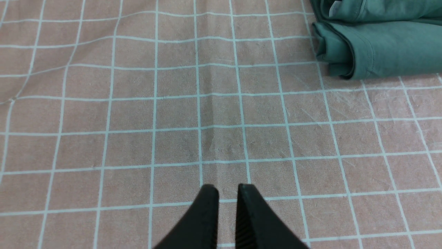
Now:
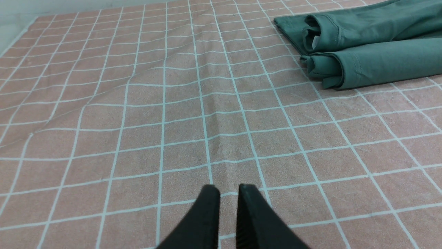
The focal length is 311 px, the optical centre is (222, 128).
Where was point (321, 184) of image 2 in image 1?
[302, 200]
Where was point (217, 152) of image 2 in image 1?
[209, 149]
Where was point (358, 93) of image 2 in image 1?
[362, 86]
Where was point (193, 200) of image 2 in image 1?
[184, 202]
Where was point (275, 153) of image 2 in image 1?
[266, 156]
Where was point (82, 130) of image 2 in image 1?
[68, 99]
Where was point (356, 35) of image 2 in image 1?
[381, 9]
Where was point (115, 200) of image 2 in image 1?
[108, 194]
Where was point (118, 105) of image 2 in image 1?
[105, 67]
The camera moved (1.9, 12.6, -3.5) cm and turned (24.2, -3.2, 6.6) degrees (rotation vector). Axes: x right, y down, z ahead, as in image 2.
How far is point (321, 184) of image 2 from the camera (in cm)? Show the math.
In image 1: (302, 200)
Lens distortion: small
Corrected for the turn = (302, 200) rotated by (-24.2, 3.2, -6.6) degrees = (359, 353)
Shift in y = 353 - 184 = 169 px
Pixels from centre = 353 - 128 = 225 px
Depth = (focal length * move down - pixels from centre * move ahead) / shift = (311 * 12.6 - 225 * (-3.5)) / 169 = (3918.6 - (-787.5)) / 169 = 4706.1 / 169 = 27.8 cm
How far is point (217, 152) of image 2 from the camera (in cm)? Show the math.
In image 1: (209, 149)
Lens distortion: small
Corrected for the turn = (209, 149) rotated by (-24.2, 3.2, -6.6) degrees = (237, 294)
Shift in y = 294 - 152 = 142 px
Pixels from centre = 294 - 128 = 166 px
Depth = (focal length * move down - pixels from centre * move ahead) / shift = (311 * 12.6 - 166 * (-3.5)) / 142 = (3918.6 - (-581)) / 142 = 4499.6 / 142 = 31.7 cm
